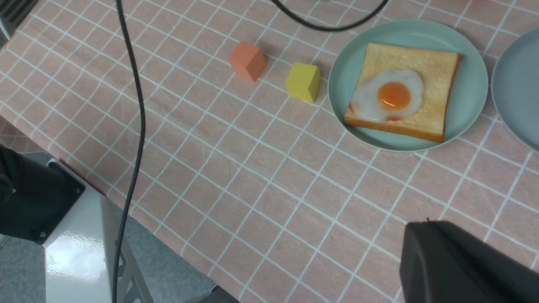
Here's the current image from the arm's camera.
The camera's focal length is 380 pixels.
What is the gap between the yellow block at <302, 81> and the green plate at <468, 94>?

1.1cm

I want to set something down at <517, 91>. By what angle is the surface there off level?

3°

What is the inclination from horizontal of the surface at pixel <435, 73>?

9°

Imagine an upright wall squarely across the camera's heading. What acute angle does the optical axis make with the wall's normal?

63°

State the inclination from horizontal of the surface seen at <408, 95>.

4°

